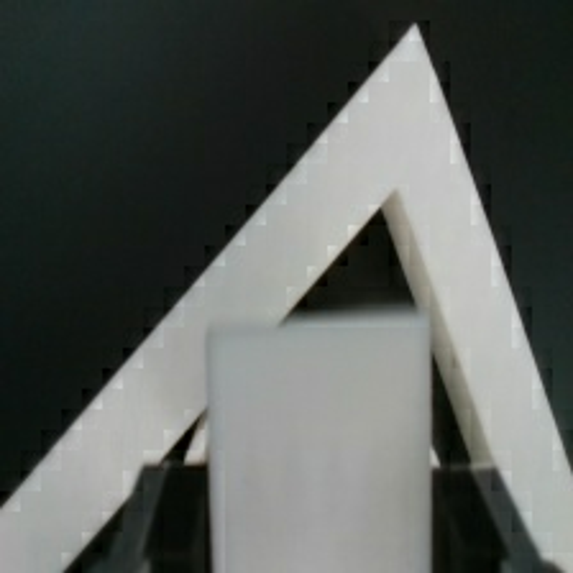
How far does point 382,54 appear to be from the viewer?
0.15 m

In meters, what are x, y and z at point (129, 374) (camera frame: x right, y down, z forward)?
(-0.050, 0.016, 0.124)

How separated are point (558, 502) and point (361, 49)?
0.11 meters

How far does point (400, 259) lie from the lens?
152mm

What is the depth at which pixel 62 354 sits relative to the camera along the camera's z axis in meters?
0.15

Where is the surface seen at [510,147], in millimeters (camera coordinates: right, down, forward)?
(83, -29, 154)

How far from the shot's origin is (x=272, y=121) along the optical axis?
0.15 metres

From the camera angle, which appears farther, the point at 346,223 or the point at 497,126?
the point at 497,126

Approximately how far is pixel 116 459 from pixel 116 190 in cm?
5.8

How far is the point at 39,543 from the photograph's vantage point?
0.414 ft

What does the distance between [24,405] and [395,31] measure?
0.16 m

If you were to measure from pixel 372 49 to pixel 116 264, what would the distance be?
0.11 metres

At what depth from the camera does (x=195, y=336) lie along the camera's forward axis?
0.12 m

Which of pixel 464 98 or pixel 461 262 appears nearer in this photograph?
pixel 461 262

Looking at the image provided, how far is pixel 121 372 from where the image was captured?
125 mm

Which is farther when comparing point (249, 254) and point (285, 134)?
point (285, 134)

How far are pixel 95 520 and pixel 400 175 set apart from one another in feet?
0.37

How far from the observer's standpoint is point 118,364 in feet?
0.51

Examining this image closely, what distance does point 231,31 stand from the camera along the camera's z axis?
15.0 cm

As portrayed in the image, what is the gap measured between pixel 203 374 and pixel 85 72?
0.265 feet

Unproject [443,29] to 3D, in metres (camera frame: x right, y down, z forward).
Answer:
(0.057, -0.053, 0.151)
